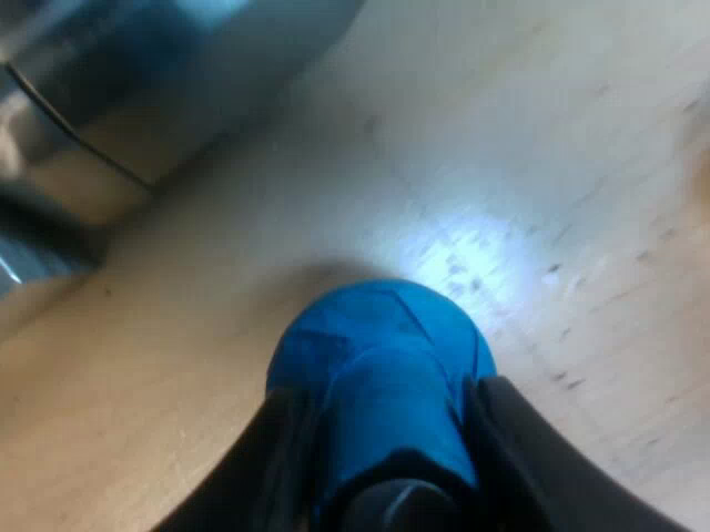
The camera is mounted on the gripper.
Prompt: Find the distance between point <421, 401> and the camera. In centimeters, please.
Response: 9.9cm.

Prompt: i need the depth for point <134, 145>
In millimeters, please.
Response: 134mm or so.

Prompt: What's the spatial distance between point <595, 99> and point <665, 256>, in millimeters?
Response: Somewhere around 48mm.

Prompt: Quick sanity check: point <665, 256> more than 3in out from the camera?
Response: Yes

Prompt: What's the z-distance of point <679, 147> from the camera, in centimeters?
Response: The depth is 18.6cm.

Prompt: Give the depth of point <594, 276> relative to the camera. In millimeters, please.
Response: It's about 187mm away.

